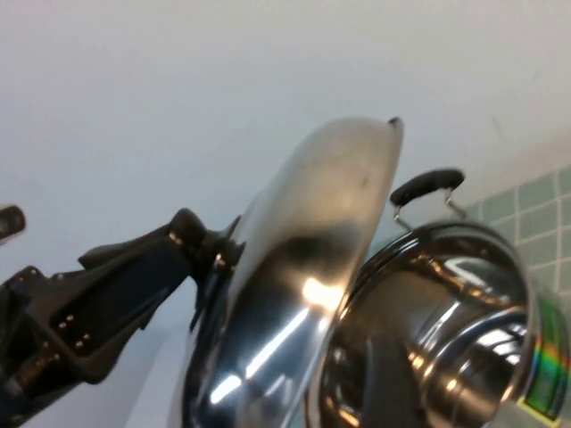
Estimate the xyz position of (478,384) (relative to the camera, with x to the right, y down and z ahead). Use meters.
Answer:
(0.181, 0.148, 0.506)

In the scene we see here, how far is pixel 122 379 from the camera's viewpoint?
1.218 metres

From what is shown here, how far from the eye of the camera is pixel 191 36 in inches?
23.35

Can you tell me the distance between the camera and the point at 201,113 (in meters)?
0.684

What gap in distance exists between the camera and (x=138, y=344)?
1.244m

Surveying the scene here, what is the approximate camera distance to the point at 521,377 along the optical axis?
326 millimetres

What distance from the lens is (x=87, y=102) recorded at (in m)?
0.715

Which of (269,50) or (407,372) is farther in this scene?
(269,50)

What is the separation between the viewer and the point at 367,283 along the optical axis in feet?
1.756

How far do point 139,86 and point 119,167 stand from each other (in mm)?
178

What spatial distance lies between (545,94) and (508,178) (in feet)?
0.406

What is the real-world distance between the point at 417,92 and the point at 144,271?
0.412 metres

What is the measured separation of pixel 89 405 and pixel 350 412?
0.876 meters

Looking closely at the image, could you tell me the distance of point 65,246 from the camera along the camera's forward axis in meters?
1.023

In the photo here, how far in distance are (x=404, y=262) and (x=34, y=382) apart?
1.179 ft

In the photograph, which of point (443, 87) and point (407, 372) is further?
point (443, 87)

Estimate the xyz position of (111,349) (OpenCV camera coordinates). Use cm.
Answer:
(-8.2, 6.0, 26.2)

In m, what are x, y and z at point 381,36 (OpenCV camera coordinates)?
(0.097, -0.187, 0.537)

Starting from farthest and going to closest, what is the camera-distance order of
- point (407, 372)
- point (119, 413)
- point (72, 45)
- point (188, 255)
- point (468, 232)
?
point (119, 413)
point (72, 45)
point (468, 232)
point (188, 255)
point (407, 372)

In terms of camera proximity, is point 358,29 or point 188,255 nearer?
point 188,255

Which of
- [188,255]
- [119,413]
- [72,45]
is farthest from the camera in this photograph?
[119,413]

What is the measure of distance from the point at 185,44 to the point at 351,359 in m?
0.383

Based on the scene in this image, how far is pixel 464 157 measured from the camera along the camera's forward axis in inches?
24.82
